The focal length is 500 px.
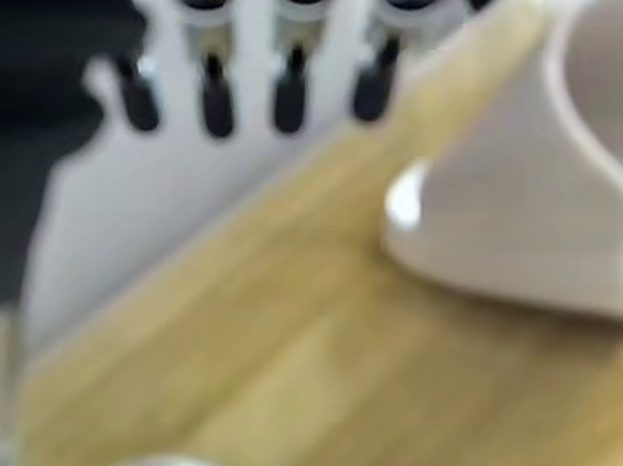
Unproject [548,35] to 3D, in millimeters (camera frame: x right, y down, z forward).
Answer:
(65, -54, 141)

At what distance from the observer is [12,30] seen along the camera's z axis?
0.047m

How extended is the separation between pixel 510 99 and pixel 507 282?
53mm

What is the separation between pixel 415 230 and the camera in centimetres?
18.4

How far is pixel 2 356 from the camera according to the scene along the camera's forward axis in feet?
0.245

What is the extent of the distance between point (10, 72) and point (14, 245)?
26 mm

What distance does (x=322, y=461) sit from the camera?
0.159m

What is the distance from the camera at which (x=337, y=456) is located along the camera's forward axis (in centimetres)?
15.9

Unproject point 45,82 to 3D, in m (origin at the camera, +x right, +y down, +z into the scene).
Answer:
(-0.030, -0.017, 0.053)

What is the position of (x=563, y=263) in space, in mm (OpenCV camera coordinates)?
(66, 8, 140)

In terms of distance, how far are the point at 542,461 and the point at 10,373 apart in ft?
0.380

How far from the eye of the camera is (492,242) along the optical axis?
15.9 centimetres

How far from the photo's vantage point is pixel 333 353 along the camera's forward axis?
0.594 ft

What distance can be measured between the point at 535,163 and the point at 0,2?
0.133 m

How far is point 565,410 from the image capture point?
0.133 m

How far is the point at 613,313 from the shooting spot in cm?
13.3
